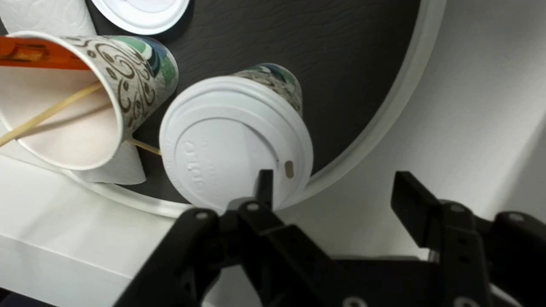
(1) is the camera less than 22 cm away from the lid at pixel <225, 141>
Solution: yes
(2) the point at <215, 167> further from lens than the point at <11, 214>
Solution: no
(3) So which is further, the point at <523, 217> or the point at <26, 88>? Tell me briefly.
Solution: The point at <26, 88> is farther.
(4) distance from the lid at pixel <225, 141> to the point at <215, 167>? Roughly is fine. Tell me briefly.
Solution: Roughly 2 cm.
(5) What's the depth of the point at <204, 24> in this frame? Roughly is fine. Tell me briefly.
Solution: 26 cm or so.
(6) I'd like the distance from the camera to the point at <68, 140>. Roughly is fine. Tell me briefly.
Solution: The camera is 23 cm from the point at <68, 140>.
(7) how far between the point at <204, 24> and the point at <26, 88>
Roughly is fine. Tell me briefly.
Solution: Roughly 14 cm.
